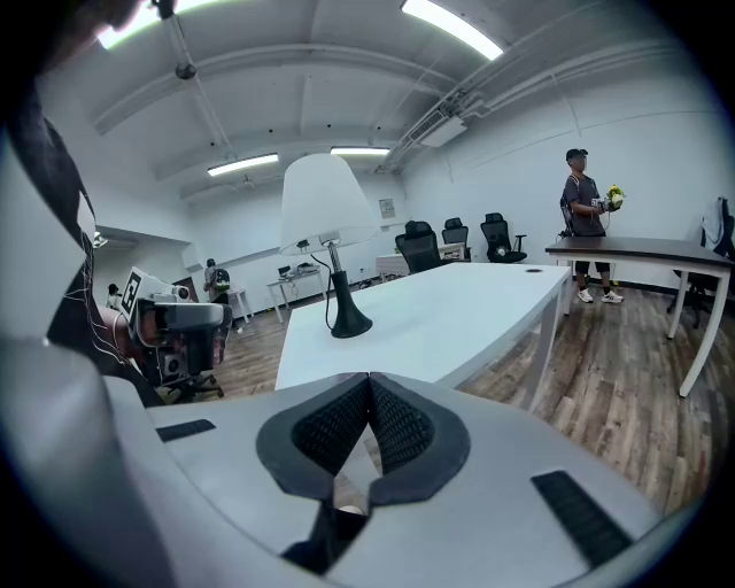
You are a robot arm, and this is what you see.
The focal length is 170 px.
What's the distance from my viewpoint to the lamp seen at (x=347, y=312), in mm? The camera is 385 millimeters from the lamp seen at (x=347, y=312).
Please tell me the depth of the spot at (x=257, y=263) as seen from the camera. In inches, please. 146.9 inches from the camera.
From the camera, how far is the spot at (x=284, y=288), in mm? It's about 3932 millimeters away.
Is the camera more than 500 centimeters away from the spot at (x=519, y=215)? no
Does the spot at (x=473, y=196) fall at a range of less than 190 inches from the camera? yes
